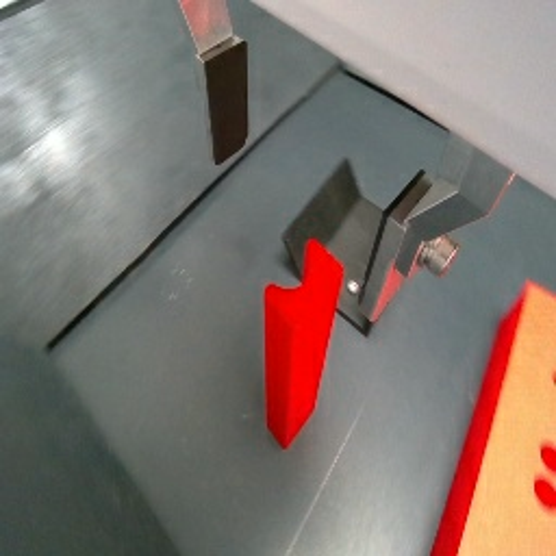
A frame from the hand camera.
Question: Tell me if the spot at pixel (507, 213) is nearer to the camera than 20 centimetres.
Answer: no

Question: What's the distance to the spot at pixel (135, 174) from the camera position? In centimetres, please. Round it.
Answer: That's 36 centimetres.

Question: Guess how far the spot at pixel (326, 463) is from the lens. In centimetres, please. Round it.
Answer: Maybe 28 centimetres.

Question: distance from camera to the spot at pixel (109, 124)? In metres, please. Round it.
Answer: About 0.35 metres from the camera.

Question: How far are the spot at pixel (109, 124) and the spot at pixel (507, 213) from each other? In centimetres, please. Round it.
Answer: ~46 centimetres

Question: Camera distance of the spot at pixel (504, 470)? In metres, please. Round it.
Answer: The depth is 0.23 metres.

